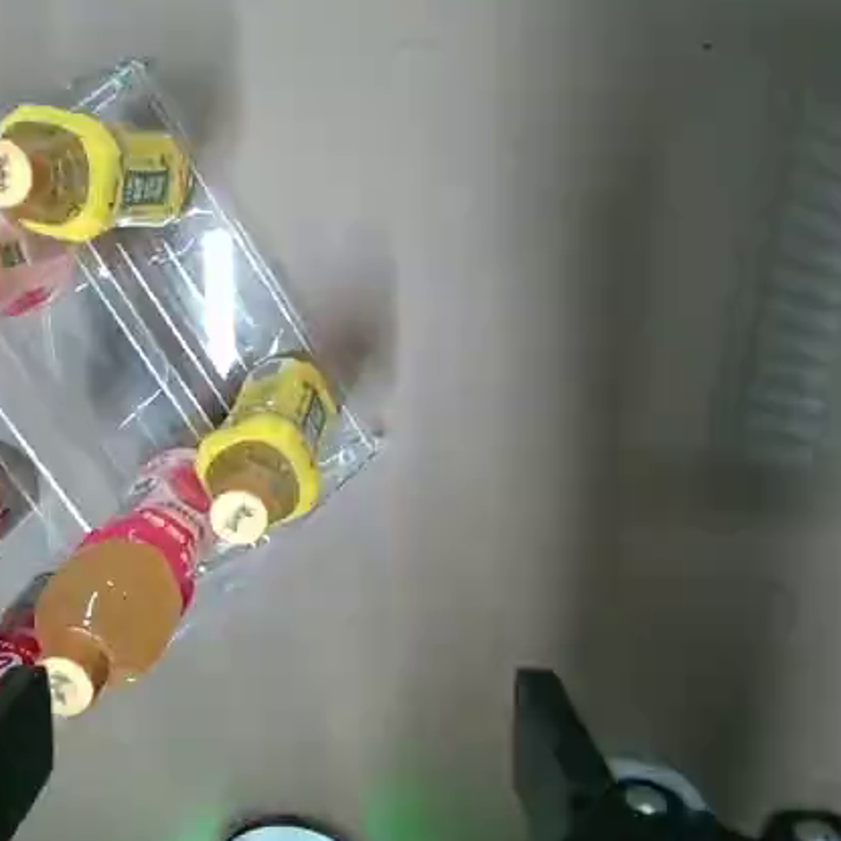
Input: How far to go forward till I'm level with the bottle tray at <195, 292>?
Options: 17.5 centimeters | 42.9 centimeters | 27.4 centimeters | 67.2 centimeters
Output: 42.9 centimeters
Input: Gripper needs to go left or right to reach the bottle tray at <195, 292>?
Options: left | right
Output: left
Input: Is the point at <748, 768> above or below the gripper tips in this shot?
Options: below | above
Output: below
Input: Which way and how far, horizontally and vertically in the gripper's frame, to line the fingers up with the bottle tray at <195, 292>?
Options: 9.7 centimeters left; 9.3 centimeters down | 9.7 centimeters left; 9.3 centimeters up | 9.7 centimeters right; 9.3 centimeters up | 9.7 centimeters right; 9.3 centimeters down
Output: 9.7 centimeters left; 9.3 centimeters up
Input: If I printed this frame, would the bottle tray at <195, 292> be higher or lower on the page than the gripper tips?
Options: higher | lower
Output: higher
